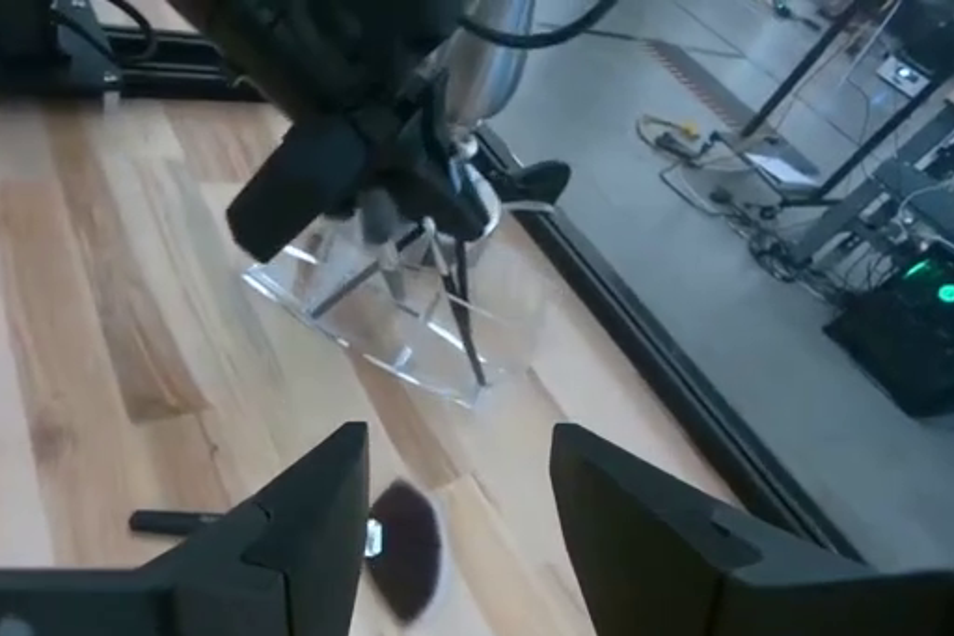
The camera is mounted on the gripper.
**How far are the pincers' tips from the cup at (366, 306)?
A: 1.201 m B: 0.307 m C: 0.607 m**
B

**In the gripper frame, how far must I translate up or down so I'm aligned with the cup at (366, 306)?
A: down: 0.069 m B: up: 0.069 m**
A

